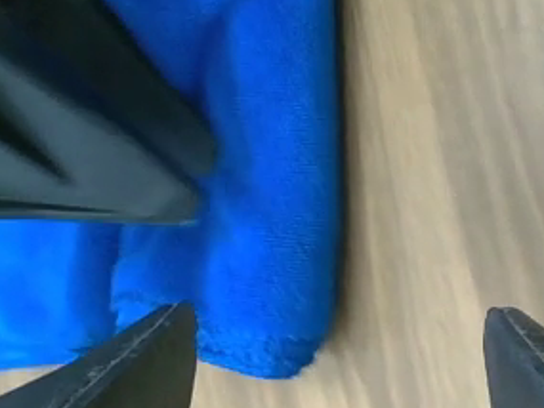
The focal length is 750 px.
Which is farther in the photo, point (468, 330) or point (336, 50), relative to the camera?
point (336, 50)

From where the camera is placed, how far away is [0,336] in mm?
397

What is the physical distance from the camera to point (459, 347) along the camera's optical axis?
0.676 ft

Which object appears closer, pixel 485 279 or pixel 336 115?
pixel 485 279

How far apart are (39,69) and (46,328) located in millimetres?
196

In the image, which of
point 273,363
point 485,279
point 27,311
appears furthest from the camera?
point 27,311

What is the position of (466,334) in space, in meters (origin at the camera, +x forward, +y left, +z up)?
(0.204, -0.055, -0.037)

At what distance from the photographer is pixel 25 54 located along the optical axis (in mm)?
198

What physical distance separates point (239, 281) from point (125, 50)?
7.7 cm

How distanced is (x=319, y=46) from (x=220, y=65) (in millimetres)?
30

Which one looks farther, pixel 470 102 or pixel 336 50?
pixel 336 50

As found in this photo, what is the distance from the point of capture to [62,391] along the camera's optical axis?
10.3cm

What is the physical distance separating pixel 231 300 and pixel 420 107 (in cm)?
8.1

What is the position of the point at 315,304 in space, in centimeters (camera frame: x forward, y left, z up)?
(22.3, -1.4, -3.0)

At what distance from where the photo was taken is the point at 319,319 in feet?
0.736

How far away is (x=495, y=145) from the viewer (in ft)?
0.634

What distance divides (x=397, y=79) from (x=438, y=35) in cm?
1.8

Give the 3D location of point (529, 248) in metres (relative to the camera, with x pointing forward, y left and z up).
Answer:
(0.188, -0.067, -0.012)

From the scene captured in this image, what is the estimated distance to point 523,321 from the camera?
12.7 centimetres

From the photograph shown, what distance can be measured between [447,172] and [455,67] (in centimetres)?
2.9

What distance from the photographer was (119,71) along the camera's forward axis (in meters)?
0.235

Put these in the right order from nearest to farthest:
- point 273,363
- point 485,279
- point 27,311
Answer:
point 485,279, point 273,363, point 27,311

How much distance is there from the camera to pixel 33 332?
37.4cm
